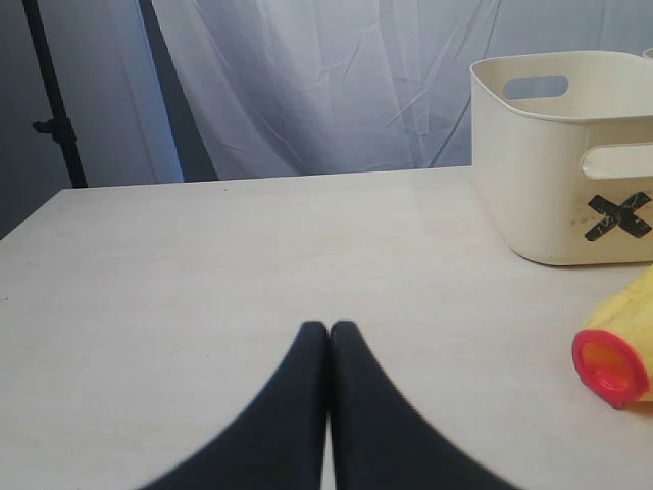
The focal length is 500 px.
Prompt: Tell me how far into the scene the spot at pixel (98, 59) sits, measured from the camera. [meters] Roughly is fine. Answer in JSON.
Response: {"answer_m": 0.95}

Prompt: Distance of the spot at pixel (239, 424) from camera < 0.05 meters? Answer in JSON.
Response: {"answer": false}

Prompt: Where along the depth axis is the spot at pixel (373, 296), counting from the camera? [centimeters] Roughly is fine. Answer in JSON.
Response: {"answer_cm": 45}

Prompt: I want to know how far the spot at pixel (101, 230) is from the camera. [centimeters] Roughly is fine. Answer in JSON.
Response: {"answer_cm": 60}

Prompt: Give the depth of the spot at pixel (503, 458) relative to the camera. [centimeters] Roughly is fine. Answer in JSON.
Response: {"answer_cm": 30}

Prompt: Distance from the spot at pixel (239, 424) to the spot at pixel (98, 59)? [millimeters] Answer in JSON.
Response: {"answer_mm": 1028}

